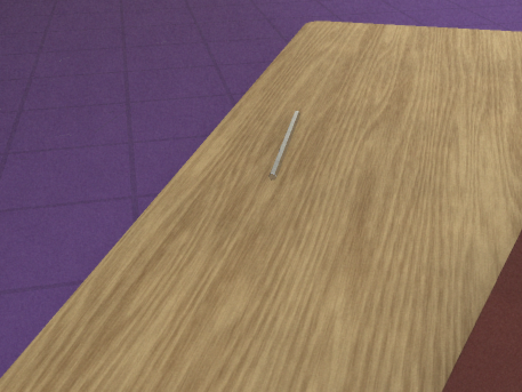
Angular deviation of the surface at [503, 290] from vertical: 90 deg
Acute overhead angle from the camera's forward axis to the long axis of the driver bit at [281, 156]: 11 deg
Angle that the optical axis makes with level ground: 28 deg
